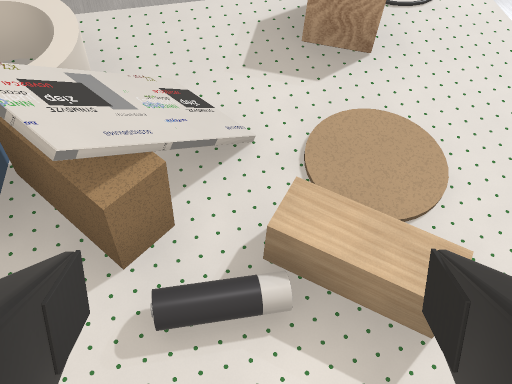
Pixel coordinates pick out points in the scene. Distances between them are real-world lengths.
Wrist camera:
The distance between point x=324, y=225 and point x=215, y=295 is 6.6 centimeters.
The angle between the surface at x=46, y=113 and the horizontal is 36 deg.
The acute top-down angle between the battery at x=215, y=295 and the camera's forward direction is 76 deg.
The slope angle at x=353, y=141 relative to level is 0 deg.
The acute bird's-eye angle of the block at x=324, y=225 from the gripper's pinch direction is 27 deg.
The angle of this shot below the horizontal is 54 deg.
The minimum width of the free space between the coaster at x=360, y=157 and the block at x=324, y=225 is 1.5 centimeters.
